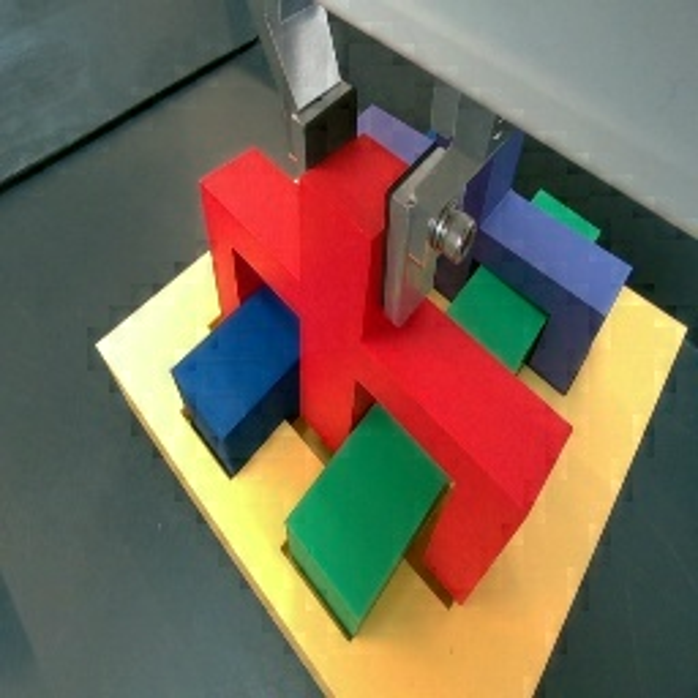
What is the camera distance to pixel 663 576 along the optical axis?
8.91 inches

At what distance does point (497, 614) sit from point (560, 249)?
0.13 meters

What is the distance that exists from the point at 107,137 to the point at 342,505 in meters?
0.39

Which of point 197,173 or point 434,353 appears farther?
point 197,173

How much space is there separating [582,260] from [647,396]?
0.223ft

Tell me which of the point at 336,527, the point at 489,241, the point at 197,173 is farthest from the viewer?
the point at 197,173

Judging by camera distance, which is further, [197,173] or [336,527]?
[197,173]

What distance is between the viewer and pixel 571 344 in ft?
0.65

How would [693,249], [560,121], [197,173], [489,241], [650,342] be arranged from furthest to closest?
[197,173]
[693,249]
[650,342]
[489,241]
[560,121]

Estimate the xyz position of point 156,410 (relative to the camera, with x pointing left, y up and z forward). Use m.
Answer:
(0.090, -0.023, 0.207)

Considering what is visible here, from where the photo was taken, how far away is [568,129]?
0.07 metres

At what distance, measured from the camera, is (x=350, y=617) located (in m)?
0.14

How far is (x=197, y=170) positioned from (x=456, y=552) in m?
0.33

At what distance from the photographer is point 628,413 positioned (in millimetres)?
210

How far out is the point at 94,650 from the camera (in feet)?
0.68

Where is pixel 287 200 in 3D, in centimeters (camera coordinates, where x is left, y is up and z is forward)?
(2.3, 4.7, 17.9)

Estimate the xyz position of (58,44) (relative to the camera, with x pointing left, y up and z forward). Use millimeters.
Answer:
(257, 207, 383)

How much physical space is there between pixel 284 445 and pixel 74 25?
0.39m

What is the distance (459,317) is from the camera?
0.654 ft

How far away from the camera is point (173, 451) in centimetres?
19.8

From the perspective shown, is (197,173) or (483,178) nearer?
(483,178)

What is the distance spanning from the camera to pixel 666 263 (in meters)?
0.29

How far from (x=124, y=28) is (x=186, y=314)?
30.9 centimetres
